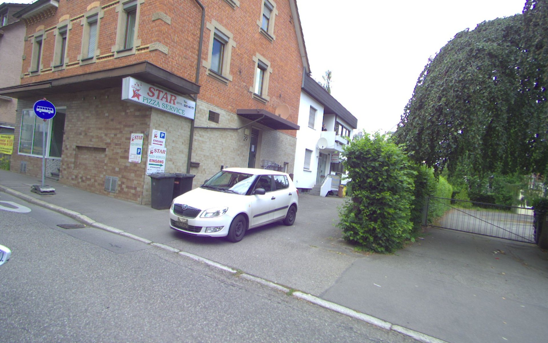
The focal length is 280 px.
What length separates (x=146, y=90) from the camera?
8.39 metres

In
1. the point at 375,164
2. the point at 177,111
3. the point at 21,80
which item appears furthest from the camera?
the point at 21,80

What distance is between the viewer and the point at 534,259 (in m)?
7.68

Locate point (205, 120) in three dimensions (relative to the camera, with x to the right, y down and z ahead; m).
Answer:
(-2.67, -2.15, 10.79)

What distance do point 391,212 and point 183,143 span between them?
7.32 meters

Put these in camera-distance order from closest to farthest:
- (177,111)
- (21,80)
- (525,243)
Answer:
(177,111) < (525,243) < (21,80)

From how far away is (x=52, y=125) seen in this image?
40.9 feet

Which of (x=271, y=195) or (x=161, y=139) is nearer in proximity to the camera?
(x=271, y=195)

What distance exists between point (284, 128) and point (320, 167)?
8304 mm

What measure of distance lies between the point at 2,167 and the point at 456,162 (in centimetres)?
2187

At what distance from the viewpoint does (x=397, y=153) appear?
576 centimetres

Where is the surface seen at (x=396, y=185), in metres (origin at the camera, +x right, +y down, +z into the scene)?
(2.61, 0.12, 6.08)

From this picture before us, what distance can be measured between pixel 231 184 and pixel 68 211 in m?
4.21

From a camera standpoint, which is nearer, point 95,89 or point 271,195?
point 271,195

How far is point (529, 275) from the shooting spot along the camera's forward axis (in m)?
5.78

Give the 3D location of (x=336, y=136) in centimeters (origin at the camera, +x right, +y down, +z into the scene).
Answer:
(447, -300, 2067)

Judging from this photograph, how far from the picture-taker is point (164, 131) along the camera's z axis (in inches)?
366

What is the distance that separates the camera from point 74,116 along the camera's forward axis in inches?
444

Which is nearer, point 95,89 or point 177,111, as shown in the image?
point 177,111

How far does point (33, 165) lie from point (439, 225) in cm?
1865

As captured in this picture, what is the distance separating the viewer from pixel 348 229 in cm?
636

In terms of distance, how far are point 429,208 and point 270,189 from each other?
333 inches

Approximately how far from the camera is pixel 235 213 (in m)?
5.75
